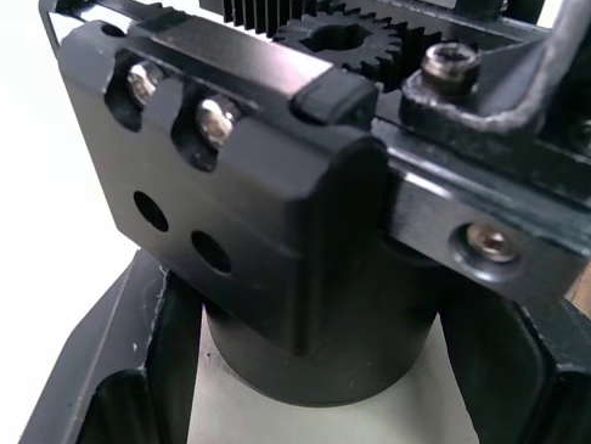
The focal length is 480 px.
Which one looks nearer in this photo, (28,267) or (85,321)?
(85,321)

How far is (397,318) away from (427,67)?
1.39 inches

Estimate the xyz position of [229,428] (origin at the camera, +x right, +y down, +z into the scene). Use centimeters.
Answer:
(-1.2, 3.7, 8.8)

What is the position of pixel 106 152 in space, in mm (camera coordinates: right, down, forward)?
(-22, -8, 55)

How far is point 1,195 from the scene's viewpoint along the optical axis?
123 millimetres

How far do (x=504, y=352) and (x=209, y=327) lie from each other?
0.160 feet

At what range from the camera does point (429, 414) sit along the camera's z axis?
9.1 centimetres

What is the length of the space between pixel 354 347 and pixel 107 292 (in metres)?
0.036

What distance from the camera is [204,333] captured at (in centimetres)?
9.1

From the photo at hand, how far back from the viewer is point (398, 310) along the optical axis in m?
0.067

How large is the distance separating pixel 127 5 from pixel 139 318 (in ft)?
0.134

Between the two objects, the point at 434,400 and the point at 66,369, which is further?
the point at 434,400

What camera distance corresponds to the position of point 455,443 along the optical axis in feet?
0.287

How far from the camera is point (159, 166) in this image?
50 millimetres

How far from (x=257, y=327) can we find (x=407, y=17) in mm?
44

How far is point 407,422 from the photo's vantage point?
8.9 centimetres

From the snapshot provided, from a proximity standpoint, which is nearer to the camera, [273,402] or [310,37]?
[310,37]

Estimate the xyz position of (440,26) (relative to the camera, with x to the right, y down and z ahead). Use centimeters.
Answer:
(1.9, -2.5, 6.1)

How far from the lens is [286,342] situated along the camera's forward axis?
5.4cm

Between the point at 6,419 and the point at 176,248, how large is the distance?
2.32 inches

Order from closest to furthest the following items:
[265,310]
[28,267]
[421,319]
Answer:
[265,310] < [421,319] < [28,267]

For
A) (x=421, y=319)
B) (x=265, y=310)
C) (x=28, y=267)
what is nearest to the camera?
(x=265, y=310)

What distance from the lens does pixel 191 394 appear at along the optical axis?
0.246 ft
